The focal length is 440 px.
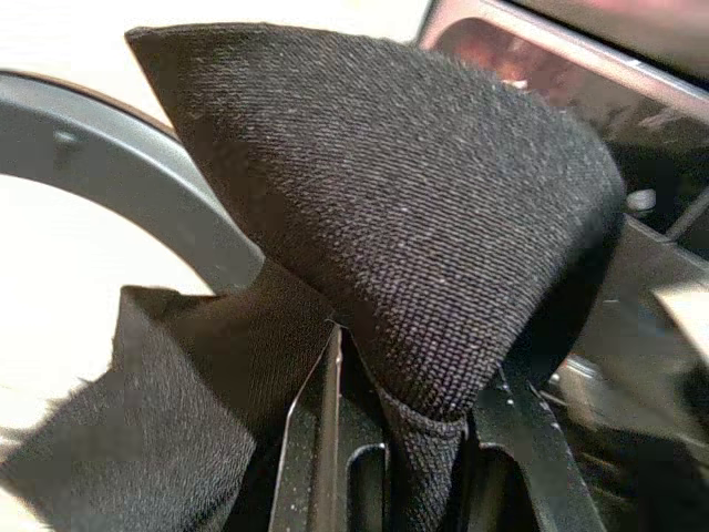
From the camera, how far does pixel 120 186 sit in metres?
0.249

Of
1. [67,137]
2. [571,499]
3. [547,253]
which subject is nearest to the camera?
[571,499]

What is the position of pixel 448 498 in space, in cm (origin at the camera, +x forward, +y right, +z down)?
(6.9, 1.5, 3.6)

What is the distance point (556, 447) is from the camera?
0.208 feet

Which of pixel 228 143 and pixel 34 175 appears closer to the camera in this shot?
pixel 228 143

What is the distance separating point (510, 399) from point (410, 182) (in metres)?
0.040

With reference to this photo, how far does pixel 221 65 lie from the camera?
80 millimetres

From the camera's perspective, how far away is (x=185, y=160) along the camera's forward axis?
0.839 feet

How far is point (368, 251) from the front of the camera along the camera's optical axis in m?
0.074

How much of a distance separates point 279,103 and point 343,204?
0.023 metres

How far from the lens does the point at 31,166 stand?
24.2cm

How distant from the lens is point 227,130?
0.082 metres

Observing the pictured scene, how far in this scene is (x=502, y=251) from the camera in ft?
0.242

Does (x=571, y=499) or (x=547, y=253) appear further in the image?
(x=547, y=253)

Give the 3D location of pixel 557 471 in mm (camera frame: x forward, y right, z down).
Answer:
(59, 28, 28)

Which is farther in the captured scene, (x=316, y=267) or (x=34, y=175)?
(x=34, y=175)

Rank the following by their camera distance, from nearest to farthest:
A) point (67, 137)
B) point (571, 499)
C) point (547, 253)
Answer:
1. point (571, 499)
2. point (547, 253)
3. point (67, 137)

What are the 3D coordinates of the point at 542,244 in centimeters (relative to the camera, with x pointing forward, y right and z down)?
(7.6, 3.4, -0.5)

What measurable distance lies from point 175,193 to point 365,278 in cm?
21.2

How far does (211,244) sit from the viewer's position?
0.878 feet

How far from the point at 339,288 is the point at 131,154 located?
0.708ft

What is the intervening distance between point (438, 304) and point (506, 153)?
3.2 centimetres

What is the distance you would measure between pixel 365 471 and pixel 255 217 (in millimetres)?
50
